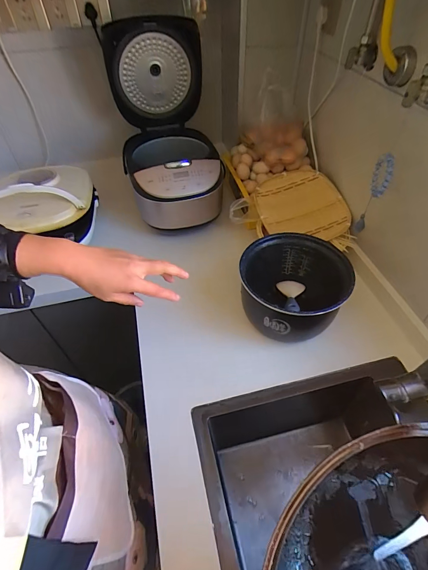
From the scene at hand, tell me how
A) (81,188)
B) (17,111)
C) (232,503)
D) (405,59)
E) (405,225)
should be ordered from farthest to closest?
(17,111) → (81,188) → (405,225) → (232,503) → (405,59)

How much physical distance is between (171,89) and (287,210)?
49.4 centimetres

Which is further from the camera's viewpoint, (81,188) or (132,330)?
(132,330)

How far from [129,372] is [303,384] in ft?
2.331

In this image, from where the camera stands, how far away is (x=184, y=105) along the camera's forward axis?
0.954 m

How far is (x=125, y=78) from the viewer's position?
34.21 inches

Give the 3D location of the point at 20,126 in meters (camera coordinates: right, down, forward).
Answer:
(-0.654, -0.538, 1.055)

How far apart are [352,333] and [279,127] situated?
2.188ft

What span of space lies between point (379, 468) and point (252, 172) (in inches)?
32.20

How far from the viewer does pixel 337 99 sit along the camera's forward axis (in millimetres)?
825

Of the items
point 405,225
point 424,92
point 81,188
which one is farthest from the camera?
point 81,188

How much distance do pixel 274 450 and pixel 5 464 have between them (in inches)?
23.70

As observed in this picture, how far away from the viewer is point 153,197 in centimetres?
79.4

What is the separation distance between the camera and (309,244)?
716 millimetres

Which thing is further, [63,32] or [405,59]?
[63,32]

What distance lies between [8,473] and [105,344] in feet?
2.820

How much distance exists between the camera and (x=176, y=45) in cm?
83.0

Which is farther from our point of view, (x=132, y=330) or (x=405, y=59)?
(x=132, y=330)

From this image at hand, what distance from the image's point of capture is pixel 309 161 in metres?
0.992

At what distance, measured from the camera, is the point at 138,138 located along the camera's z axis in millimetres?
967

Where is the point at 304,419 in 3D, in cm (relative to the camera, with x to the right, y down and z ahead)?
(21.1, 31.3, 72.3)

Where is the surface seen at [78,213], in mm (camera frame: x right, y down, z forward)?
(-372, -195, 853)

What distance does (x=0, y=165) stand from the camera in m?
1.094
